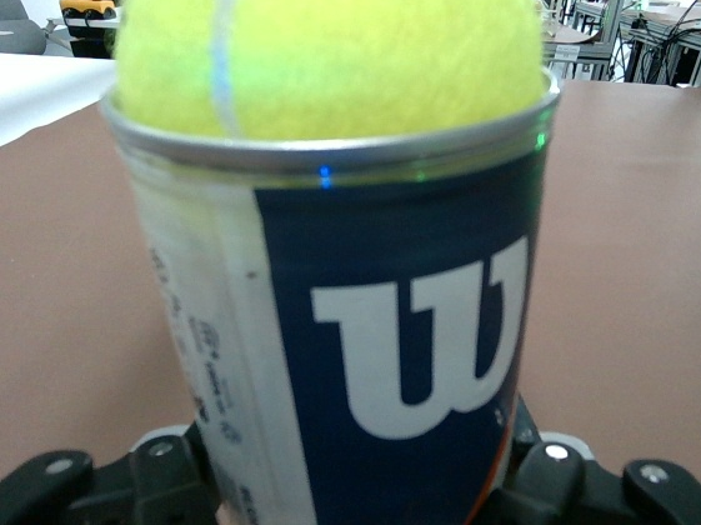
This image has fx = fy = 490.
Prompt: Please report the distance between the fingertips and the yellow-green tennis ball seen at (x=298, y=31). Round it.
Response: I'd put it at 0.13 meters.

